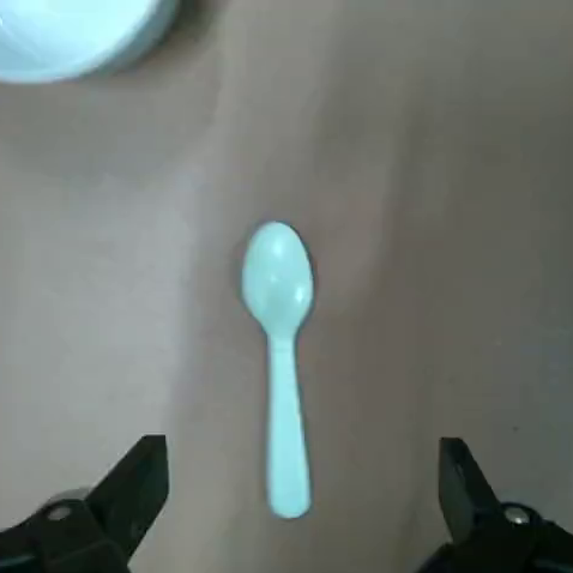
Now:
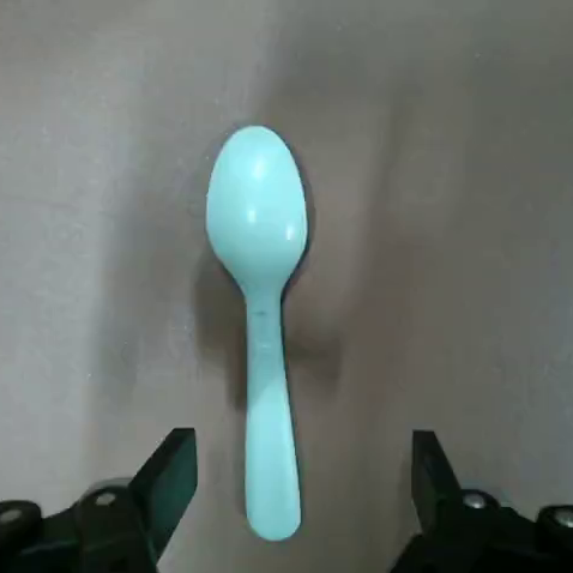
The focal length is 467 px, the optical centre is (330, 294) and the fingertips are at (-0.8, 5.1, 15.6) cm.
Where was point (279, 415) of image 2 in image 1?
[294, 425]
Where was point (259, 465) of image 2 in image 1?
[277, 462]
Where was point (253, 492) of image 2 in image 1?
[272, 480]
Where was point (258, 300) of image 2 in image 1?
[277, 340]
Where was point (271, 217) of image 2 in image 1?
[288, 283]
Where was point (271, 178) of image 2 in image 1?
[288, 257]
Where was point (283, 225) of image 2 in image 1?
[295, 287]
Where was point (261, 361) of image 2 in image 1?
[280, 385]
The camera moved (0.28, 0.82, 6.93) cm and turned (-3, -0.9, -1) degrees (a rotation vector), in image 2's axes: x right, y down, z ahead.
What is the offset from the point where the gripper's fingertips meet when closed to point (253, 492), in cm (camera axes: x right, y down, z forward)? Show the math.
Match in image 1: (272, 480)
Lens distortion: small
With the camera's turn undone = (272, 480) rotated by (3, 0.9, 1) degrees = (278, 451)
Parallax in y = 451 − 492 = -41 px
Pixels from centre = 451 − 294 = 157 px
Depth = (focal length × move down − pixels from centre × move ahead) ÷ parallax = (467 × 0.82 − 157 × 6.93) ÷ (-41) = (382.94 − 1088.01) ÷ (-41) = -705.07 ÷ (-41) = 17.2 cm
Right of the camera = (x − centre x) × depth ÷ focal length = (253 − 330) × 17.2 ÷ 467 = -2.8 cm
Down from the camera = (y − centre y) × depth ÷ focal length = (492 − 294) × 17.2 ÷ 467 = 7.3 cm
Offset = (right, down, depth) − fingertips = (-2.8, 7.3, 17.2) − (-0.8, 5.1, 15.6) = (-2.0, 2.2, 1.6) cm
Is that point where the fingertips would close? no
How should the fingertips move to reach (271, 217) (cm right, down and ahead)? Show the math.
Match in image 1: (288, 283)
Lens distortion: small
With the camera's turn undone = (288, 283) rotated by (3, 0.9, 1) degrees = (296, 258)
Parallax in y = 258 − 217 = 41 px
Pixels from centre = 258 − 294 = -36 px
Depth = (focal length × move down − pixels from centre × move ahead) ÷ parallax = (467 × 0.82 − (-36) × 6.93) ÷ 41 = (382.94 − (-249.48)) ÷ 41 = 632.42 ÷ 41 = 15.4 cm
Right of the camera = (x − centre x) × depth ÷ focal length = (271 − 330) × 15.4 ÷ 467 = -1.9 cm
Down from the camera = (y − centre y) × depth ÷ focal length = (217 − 294) × 15.4 ÷ 467 = -2.5 cm
Offset = (right, down, depth) − fingertips = (-1.9, -2.5, 15.4) − (-0.8, 5.1, 15.6) = (-1.1, -7.6, -0.2) cm
Is that point where the fingertips would close? no
